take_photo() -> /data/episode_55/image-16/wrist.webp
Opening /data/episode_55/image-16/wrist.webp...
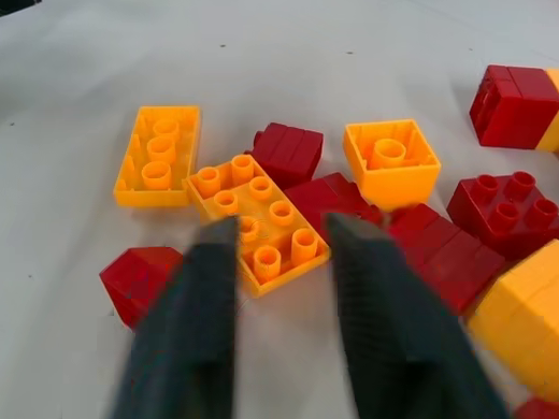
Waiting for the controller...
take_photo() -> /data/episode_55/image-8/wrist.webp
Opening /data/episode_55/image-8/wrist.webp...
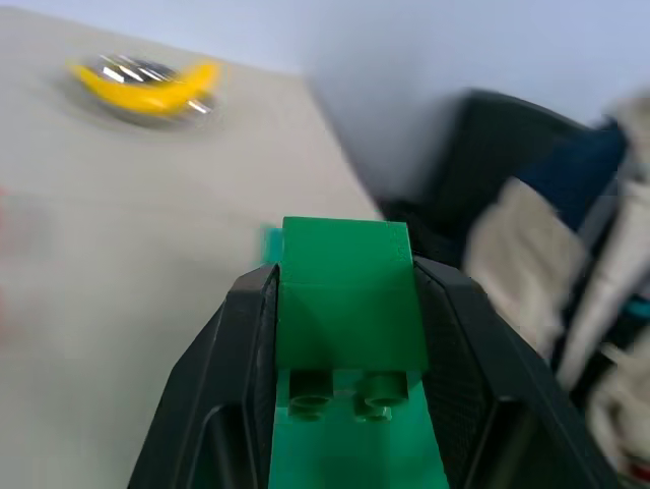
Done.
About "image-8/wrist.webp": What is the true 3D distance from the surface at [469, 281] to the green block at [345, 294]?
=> ~26 mm.
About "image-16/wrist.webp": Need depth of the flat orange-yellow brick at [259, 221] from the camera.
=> ~159 mm.
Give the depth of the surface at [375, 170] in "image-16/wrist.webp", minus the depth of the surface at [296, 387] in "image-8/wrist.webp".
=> 91 mm.
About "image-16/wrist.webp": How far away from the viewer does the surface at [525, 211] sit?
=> ~171 mm.
